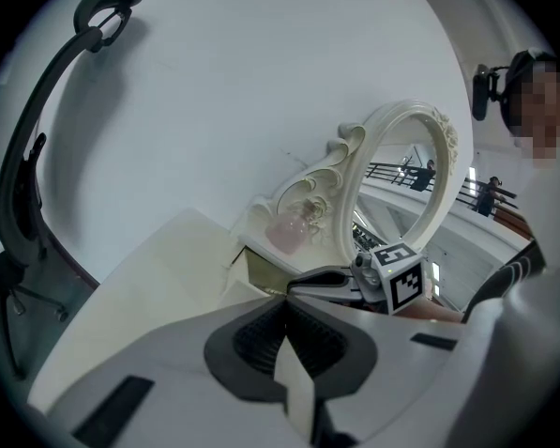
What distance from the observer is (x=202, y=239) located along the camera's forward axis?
10.96 inches

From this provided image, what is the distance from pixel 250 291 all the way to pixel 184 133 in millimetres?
363

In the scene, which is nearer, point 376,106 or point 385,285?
point 385,285

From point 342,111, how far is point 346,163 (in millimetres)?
148

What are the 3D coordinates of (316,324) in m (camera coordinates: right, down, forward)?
(0.020, 0.056, 0.068)

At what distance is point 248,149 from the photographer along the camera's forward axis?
0.998 feet

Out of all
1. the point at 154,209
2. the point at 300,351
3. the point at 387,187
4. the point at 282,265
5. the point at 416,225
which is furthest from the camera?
the point at 387,187

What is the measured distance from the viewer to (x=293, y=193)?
0.32m

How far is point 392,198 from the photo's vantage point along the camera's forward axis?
2.83 meters

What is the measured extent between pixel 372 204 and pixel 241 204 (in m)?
4.34

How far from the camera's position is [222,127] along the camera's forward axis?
0.28 meters

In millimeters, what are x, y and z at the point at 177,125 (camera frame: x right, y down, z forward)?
(-242, -231, 252)

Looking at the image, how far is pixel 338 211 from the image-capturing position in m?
0.35

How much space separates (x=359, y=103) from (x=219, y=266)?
1.725ft

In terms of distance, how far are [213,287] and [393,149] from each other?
580.0 centimetres

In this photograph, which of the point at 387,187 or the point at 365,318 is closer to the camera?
the point at 365,318

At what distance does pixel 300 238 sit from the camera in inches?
10.98

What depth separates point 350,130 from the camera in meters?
0.28

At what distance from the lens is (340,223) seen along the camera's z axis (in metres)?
0.36

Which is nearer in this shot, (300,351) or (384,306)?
(300,351)

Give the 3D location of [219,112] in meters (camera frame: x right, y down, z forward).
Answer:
(-0.140, -0.254, 0.260)

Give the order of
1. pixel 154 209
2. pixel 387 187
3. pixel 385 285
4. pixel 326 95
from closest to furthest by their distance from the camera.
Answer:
pixel 385 285
pixel 326 95
pixel 154 209
pixel 387 187

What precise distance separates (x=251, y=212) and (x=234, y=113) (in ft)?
0.77
